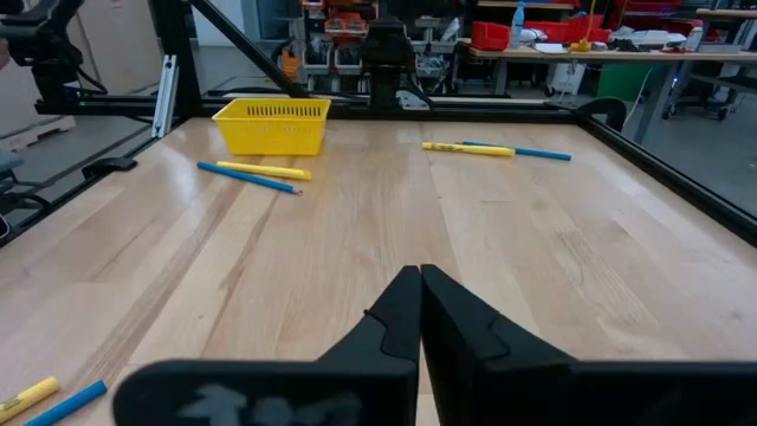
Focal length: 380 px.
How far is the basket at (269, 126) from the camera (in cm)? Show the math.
Actual span: about 14.3 cm
Edge pixels: (219, 126), (324, 126)
Apparent span = 324 - 219 = 105 px
Distance from the camera = focal length * actual span / apparent span = 380 * 14.3 / 105 = 51.8 cm
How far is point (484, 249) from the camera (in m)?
0.361
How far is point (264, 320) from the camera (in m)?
0.278
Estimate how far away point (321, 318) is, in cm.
28.1
